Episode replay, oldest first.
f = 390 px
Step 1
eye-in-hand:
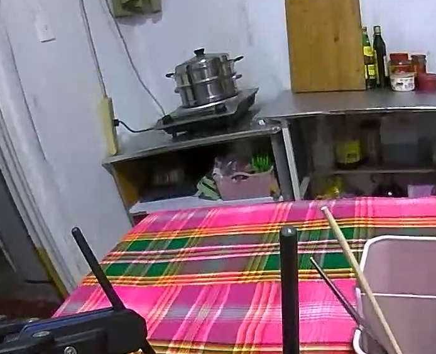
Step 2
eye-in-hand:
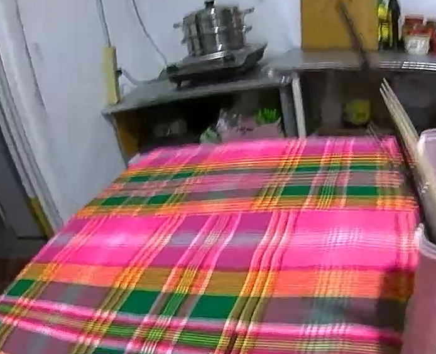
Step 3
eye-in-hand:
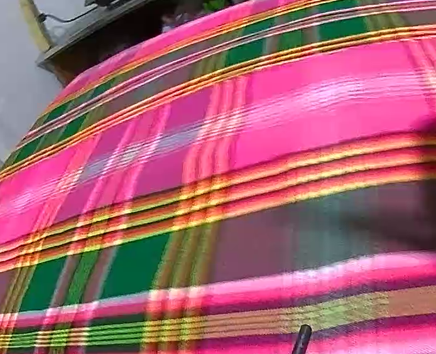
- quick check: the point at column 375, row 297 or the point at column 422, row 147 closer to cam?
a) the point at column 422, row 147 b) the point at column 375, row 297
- b
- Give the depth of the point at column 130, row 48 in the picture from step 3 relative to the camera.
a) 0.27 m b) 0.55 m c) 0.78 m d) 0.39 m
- b
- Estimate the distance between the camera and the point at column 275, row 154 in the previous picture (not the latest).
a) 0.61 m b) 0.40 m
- a
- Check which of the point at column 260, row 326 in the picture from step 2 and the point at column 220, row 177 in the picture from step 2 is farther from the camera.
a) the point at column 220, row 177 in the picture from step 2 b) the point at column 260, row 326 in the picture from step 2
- a
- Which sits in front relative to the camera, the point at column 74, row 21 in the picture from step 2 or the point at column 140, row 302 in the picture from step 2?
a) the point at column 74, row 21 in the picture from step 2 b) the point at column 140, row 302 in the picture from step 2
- b
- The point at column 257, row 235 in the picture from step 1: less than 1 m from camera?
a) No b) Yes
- b
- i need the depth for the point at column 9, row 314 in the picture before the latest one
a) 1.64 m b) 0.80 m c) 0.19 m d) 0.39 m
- d
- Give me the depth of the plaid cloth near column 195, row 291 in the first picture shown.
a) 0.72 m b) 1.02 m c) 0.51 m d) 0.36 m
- c
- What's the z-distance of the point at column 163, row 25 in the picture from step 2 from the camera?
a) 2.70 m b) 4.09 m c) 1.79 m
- c
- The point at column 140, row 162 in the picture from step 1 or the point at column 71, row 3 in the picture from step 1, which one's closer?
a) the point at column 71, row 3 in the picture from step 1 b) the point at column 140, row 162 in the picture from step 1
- a
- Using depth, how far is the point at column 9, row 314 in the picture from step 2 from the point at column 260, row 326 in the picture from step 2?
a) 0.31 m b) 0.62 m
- a
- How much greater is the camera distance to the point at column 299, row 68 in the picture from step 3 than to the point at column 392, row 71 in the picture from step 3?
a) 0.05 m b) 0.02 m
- a
